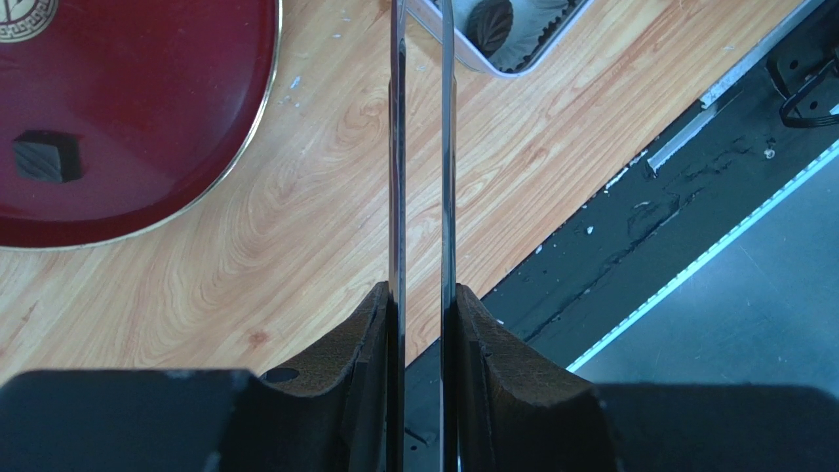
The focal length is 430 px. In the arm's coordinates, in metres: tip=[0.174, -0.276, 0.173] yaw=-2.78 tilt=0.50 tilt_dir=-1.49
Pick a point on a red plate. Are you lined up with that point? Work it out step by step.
Red plate: pixel (135, 77)
Spot straight below the gripper: (389, 177)
Gap right in the image ≈ -0.148 m
Gap up in the image ≈ 0.066 m
Image right, in the arm's axes = (cos(yaw), sin(yaw)) = (cos(-2.78), sin(-2.78)) = (-0.935, -0.354)
Image up, in the arm's axes = (-sin(yaw), cos(yaw)) = (0.354, -0.935)
Move = gap right × image right + gap up × image up = -0.148 × (-0.935, -0.354) + 0.066 × (0.354, -0.935) = (0.162, -0.009) m
Goal = tip + move = (0.174, -0.276) + (0.162, -0.009) = (0.336, -0.285) m
Distance to move = √(0.162² + (-0.009)²) = 0.162 m
Lined up (within 0.02 m)? 0.162 ≥ 0.02, so no
